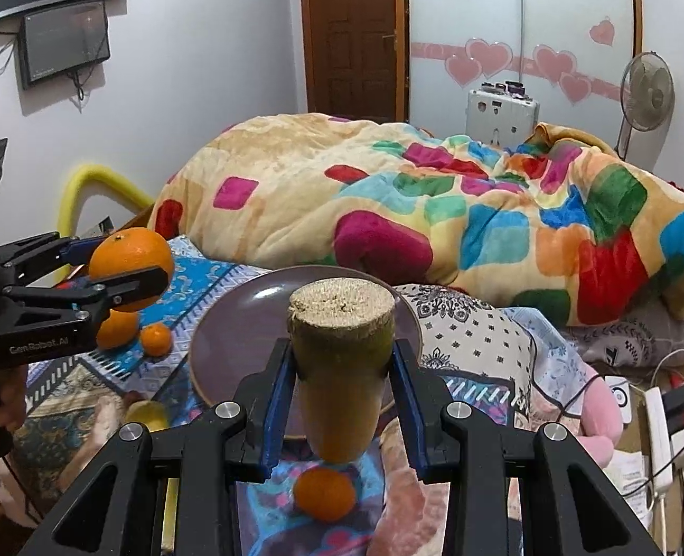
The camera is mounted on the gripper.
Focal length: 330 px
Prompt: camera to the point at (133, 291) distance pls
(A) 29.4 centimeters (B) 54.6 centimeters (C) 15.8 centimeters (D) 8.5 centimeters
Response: (C)

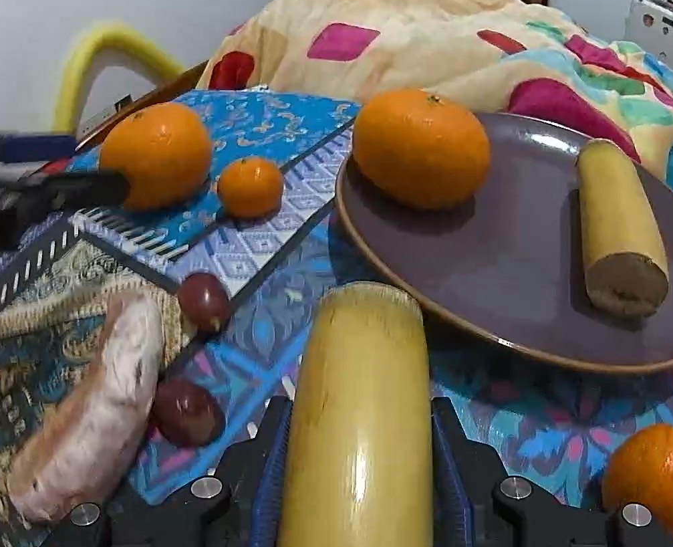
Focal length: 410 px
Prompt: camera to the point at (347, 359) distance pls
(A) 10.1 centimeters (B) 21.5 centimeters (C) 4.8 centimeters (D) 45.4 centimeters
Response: (A)

